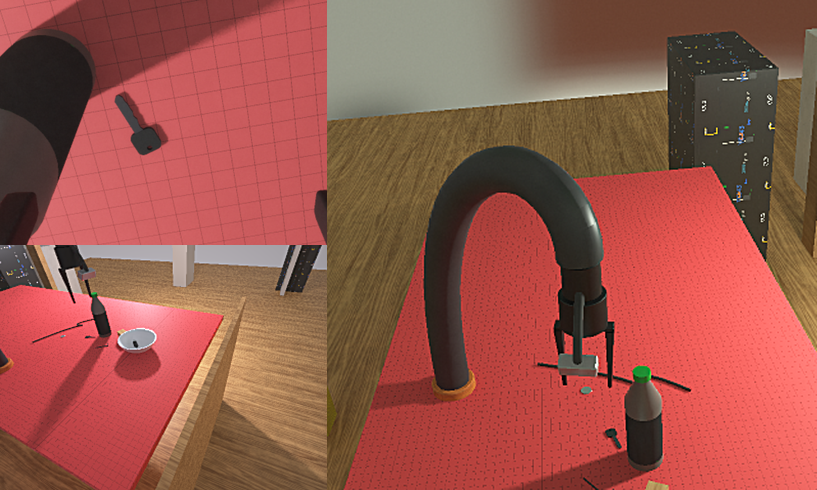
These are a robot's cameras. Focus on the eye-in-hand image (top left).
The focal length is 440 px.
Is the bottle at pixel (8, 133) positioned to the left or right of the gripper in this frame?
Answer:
left
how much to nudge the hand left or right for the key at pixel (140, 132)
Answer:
left by 27mm
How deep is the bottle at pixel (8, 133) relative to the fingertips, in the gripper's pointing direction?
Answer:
~72mm
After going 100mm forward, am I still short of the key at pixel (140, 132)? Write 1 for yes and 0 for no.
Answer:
1
